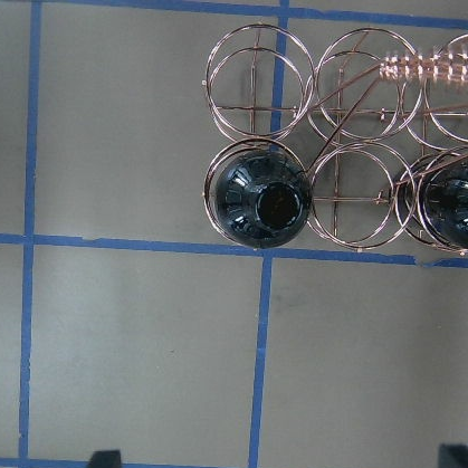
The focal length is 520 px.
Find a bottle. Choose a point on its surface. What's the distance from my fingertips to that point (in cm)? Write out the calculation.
Where the fingertips would meet: pixel (277, 458), depth ~ 16.0 cm
Bottle: pixel (264, 198), depth ~ 27.2 cm
Ahead = object depth - fingertip depth = 27.2 - 16.0 = 11.2 cm
Right of the fingertips ~ 0.1 cm
Down from the fingertips ~ -9.5 cm
Distance = sqrt(ahead**2 + right**2 + down**2) = sqrt(11.2**2 + 0.1**2 + (-9.5)**2) = 14.7 cm
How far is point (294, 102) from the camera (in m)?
0.516
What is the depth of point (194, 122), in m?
0.514
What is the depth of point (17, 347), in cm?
53.2
